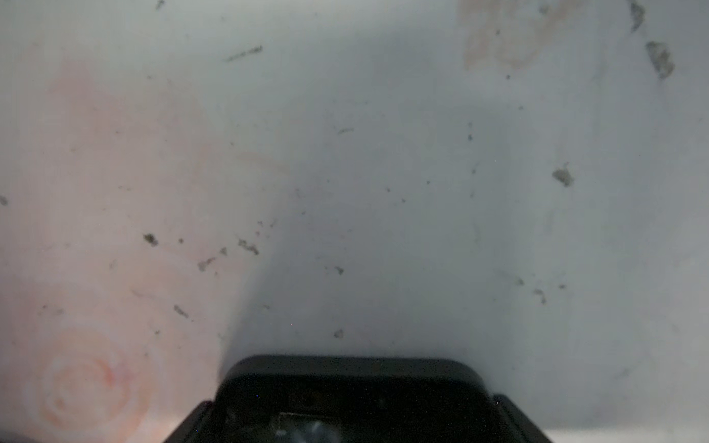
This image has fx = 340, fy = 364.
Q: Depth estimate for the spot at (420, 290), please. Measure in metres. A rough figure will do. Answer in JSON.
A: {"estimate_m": 0.09}
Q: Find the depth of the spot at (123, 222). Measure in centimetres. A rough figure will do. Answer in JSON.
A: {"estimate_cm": 9}
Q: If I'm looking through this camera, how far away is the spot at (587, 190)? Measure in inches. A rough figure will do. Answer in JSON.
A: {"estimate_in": 3}
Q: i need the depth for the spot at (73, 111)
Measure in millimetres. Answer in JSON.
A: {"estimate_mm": 87}
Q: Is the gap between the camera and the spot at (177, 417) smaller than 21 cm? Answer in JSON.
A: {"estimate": true}
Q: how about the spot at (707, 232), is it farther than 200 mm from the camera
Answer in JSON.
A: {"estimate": false}
